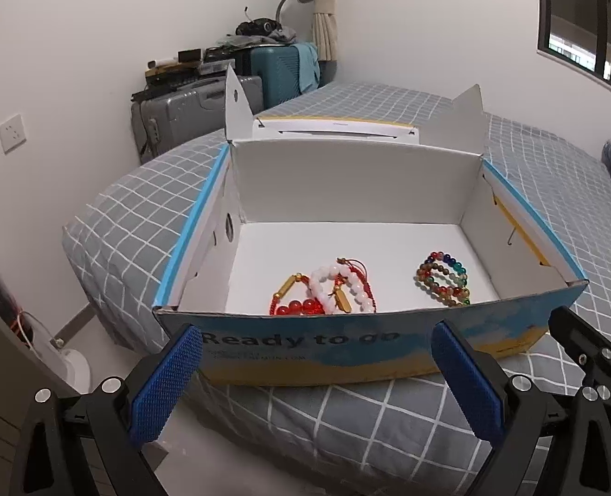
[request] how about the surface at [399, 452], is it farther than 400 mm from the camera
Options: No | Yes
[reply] No
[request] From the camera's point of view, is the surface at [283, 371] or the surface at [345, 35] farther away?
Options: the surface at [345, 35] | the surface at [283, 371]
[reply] the surface at [345, 35]
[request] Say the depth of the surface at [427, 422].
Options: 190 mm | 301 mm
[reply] 190 mm
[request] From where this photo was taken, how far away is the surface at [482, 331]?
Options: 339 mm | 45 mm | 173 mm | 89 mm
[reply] 173 mm
